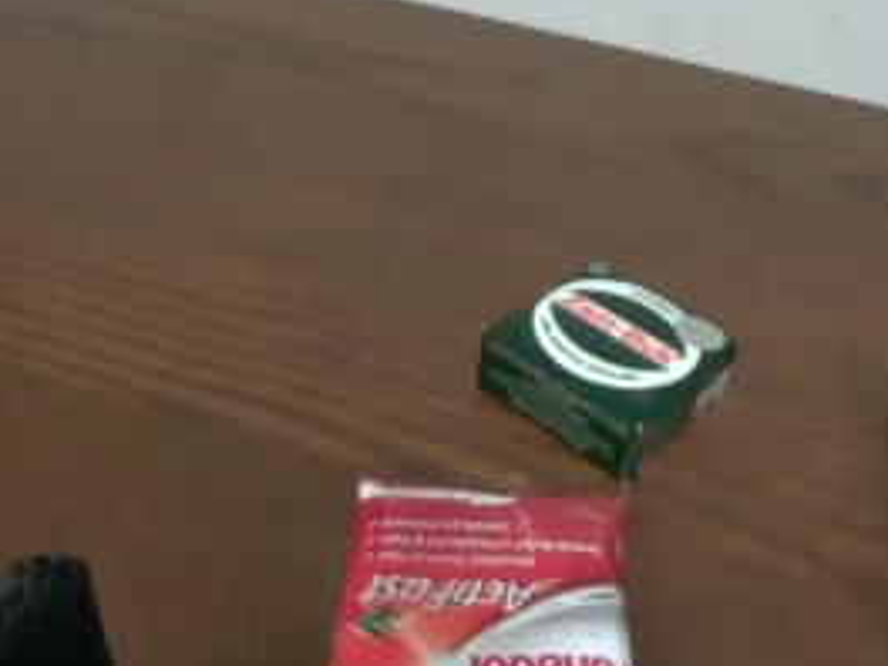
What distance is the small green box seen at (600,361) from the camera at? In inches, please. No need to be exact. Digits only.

14

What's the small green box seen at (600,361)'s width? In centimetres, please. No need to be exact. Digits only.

6

